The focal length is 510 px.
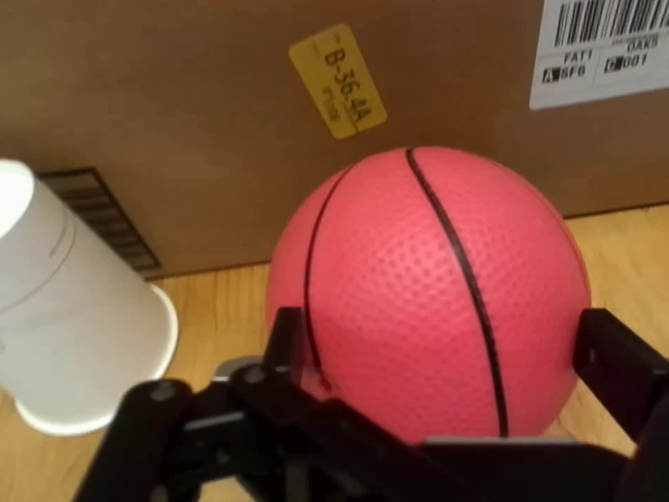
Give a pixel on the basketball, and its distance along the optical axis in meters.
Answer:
(398, 265), 0.140 meters

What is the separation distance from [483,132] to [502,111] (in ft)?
0.043

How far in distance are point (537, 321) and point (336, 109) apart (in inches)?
4.89

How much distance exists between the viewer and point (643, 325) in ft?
0.783

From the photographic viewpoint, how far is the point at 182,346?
0.275 m

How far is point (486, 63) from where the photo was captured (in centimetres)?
20.4

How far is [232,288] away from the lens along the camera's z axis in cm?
29.5

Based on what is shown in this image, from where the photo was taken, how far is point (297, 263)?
16.1 cm

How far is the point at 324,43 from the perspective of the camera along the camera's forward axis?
0.642 feet

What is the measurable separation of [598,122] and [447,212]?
0.132 m

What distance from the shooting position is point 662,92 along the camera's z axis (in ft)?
0.720

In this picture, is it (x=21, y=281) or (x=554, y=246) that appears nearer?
(x=554, y=246)

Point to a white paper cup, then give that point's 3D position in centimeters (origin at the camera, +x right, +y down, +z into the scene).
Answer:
(50, 299), at (-11.3, 1.9, 20.6)

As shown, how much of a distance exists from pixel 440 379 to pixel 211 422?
62 millimetres

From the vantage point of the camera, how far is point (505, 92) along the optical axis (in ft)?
0.705

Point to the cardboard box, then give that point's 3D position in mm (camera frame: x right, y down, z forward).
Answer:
[188, 140], at (-65, -49, 228)

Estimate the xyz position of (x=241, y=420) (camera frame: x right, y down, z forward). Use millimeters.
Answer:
(-20, 37, 111)

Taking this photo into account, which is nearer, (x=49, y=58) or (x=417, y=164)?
(x=417, y=164)

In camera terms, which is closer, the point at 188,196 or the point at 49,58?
the point at 49,58

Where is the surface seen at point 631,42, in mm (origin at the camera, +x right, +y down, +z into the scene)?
(117, -82, 200)
